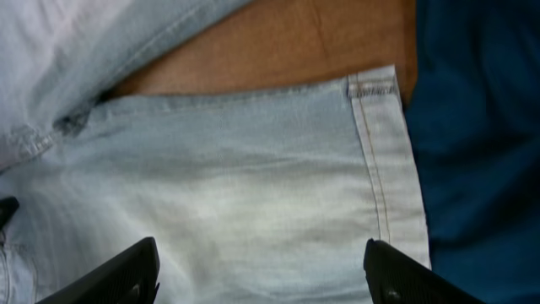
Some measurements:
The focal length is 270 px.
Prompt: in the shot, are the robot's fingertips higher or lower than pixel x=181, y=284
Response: higher

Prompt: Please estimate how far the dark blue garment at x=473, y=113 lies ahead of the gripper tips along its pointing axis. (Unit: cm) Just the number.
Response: 11.5

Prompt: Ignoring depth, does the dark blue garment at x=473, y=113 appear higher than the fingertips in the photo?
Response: yes

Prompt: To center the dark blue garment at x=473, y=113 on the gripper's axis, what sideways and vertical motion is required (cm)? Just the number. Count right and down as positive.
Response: [14.5, -1.6]

